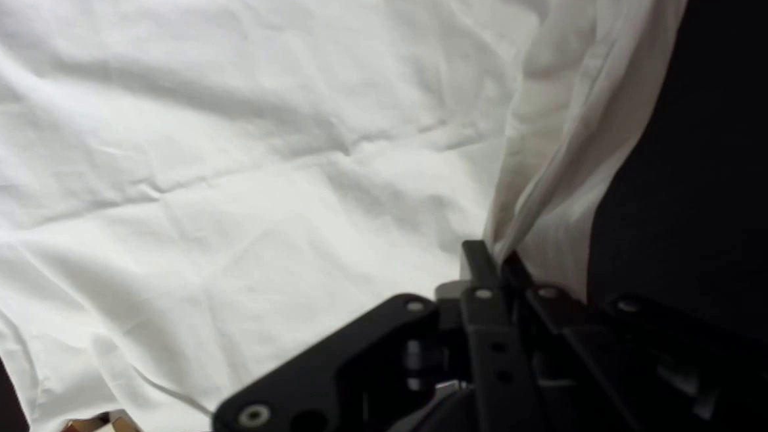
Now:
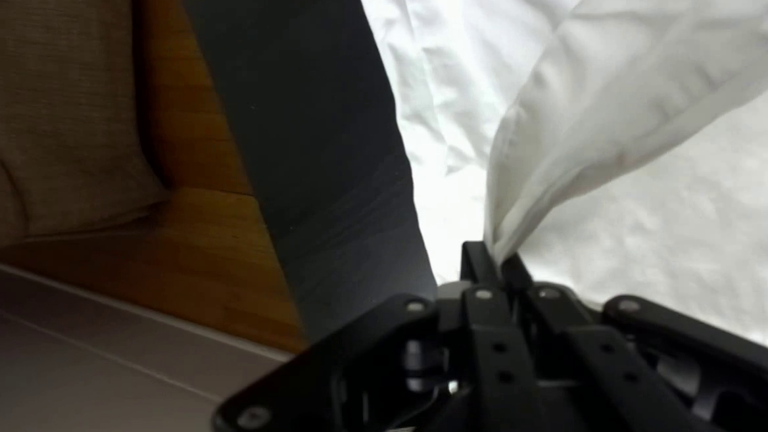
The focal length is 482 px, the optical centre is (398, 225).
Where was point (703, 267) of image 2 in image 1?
[169, 282]
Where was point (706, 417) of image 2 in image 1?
on the gripper
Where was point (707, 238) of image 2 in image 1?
[164, 257]
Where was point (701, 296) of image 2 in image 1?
[176, 306]
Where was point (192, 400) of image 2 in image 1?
out of view
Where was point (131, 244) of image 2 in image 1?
out of view
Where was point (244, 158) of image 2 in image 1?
out of view
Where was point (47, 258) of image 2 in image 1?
out of view
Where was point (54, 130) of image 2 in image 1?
out of view
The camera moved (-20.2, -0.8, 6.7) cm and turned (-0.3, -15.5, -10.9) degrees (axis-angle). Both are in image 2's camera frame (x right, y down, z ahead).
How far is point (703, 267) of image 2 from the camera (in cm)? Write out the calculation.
Same point in image 1: (169, 282)
Lens distortion: small
Corrected for the turn = (169, 282) rotated by (0.3, 15.5, 10.9) degrees = (308, 246)
Shift in x = 308 - 703 = -395 px
Pixels from centre = 308 - 398 = -90 px
Depth = (focal length * move right - pixels from centre * move ahead) / shift = (482 * (-20.2) - (-90) * 6.7) / (-395) = (-9736.4 - (-603)) / (-395) = -9133.4 / (-395) = 23.1 cm
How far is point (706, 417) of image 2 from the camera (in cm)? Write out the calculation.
Same point in image 1: it moves with the camera, so can't triangulate
Depth ≈ 10.2 cm
